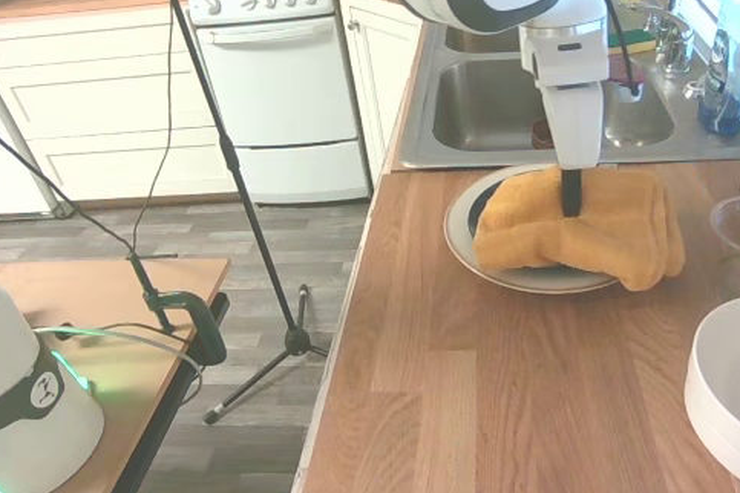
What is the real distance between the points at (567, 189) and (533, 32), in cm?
18.3
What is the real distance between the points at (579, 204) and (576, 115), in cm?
16.3
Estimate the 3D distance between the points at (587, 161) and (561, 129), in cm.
4.0
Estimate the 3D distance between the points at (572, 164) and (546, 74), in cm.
8.9
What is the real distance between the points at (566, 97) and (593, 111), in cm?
2.8
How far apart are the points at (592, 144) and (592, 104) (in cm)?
3.7
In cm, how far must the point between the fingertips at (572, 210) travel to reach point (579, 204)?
1.7
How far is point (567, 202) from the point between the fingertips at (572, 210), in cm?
1.9
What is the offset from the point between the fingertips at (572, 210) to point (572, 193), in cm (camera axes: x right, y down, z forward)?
-0.5, -2.0, -2.2
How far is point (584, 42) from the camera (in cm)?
56.6
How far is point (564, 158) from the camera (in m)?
0.559
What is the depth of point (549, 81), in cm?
54.6
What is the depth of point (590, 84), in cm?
54.5
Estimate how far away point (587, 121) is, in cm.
54.5
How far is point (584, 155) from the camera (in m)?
0.555
